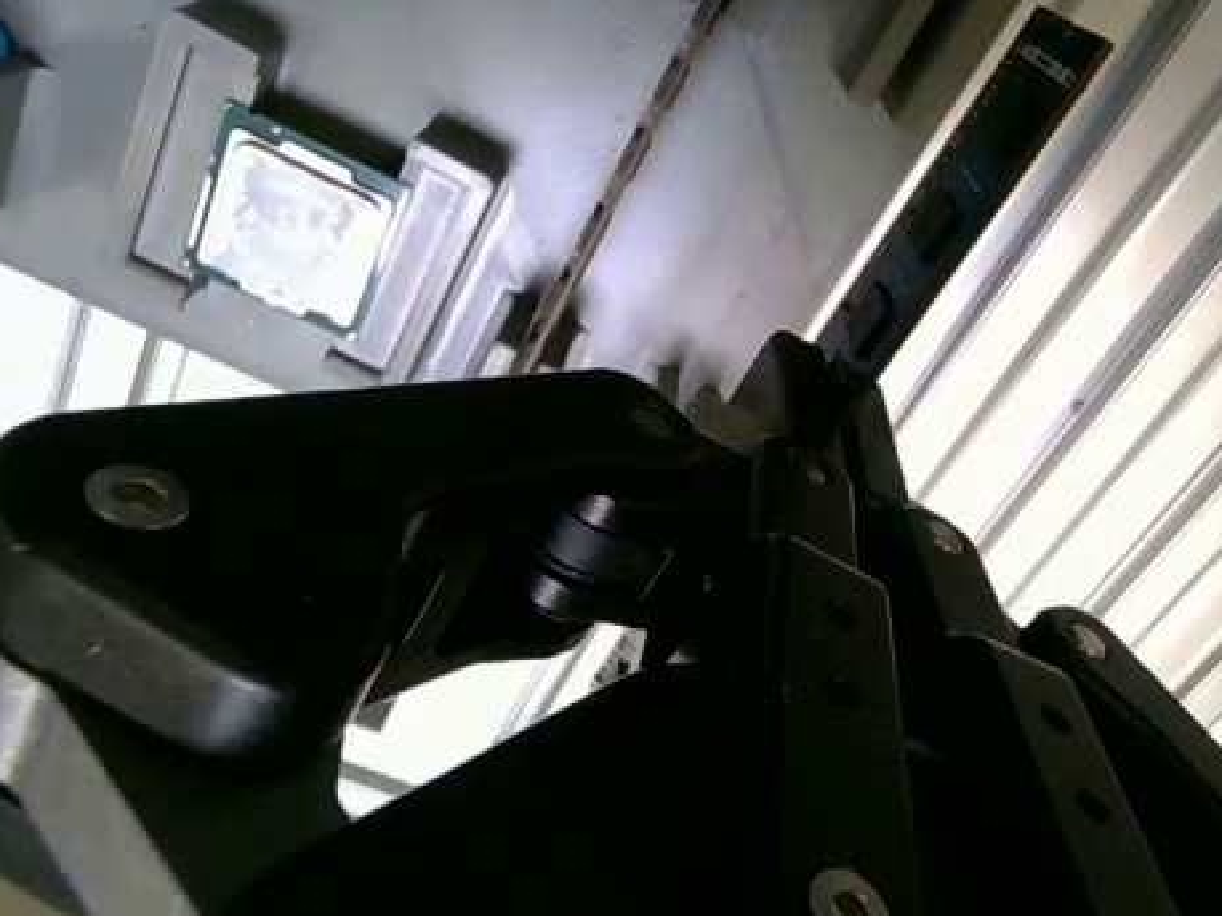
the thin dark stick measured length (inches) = 2.1
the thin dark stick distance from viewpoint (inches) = 5.3
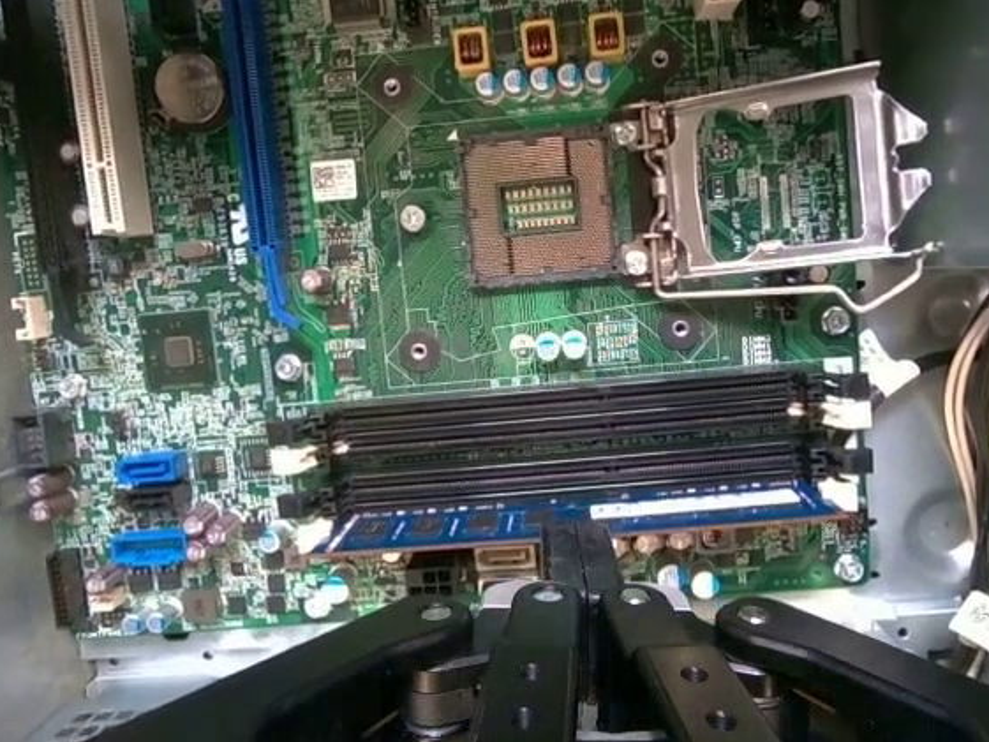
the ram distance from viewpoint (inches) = 7.4
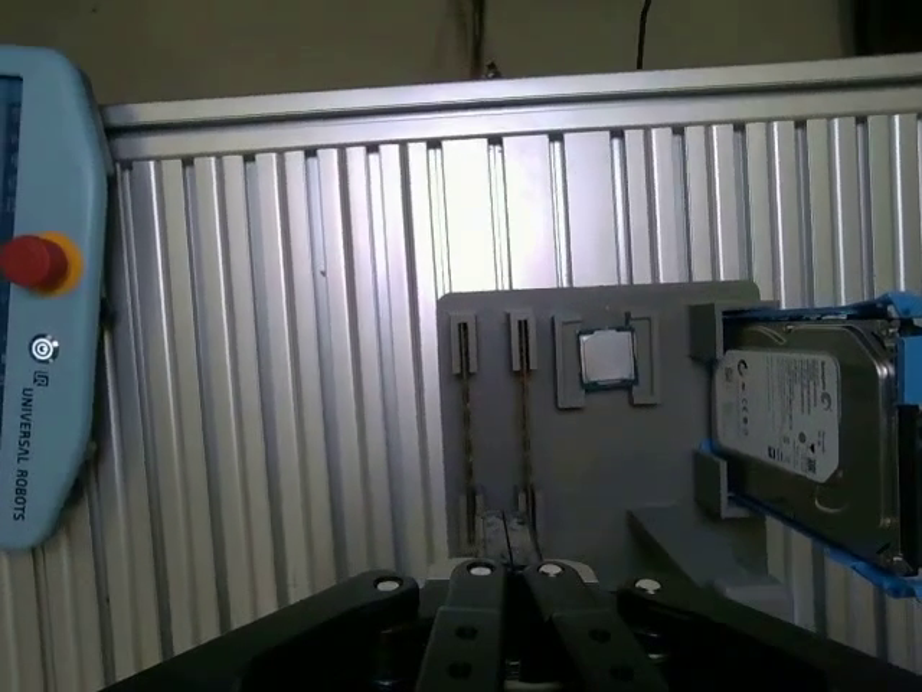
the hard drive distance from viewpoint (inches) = 10.4
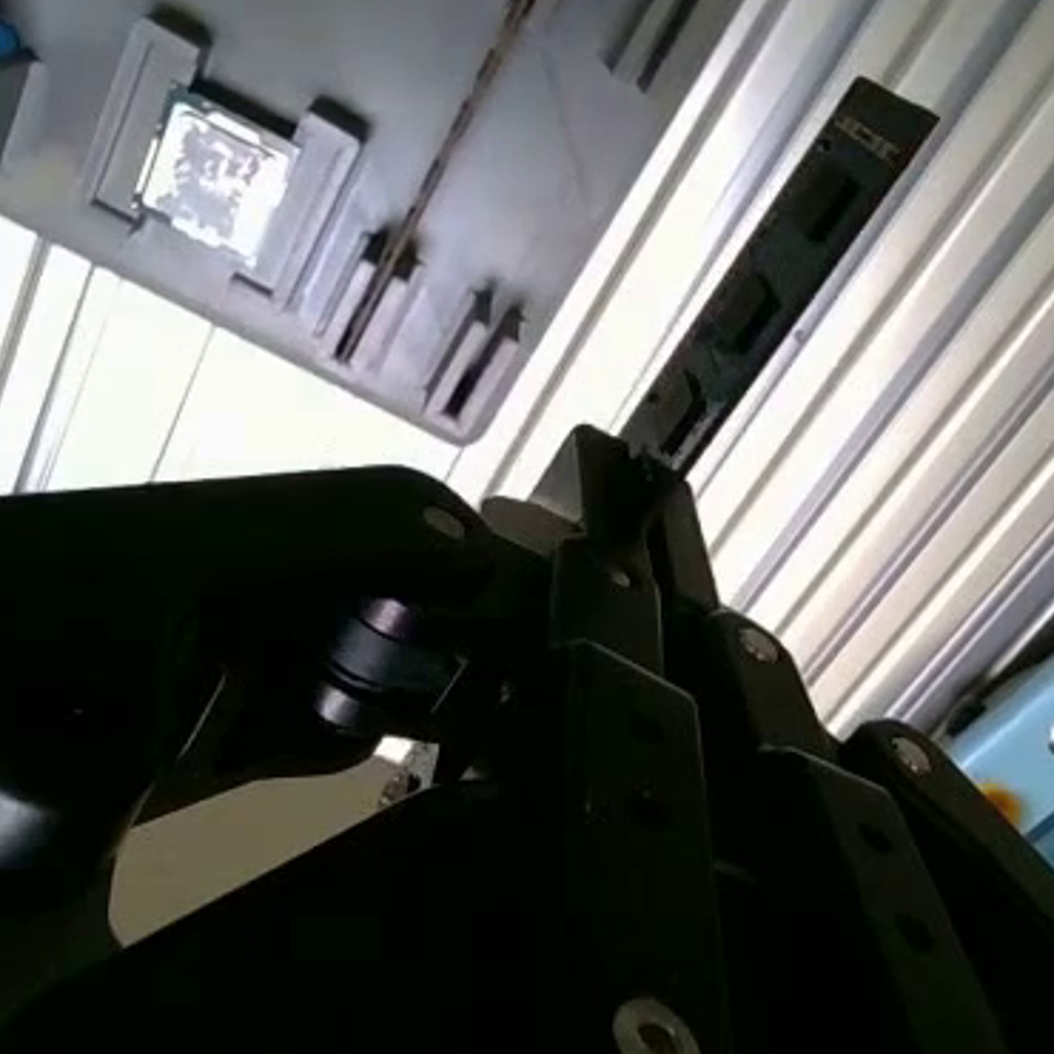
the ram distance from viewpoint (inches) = 5.4
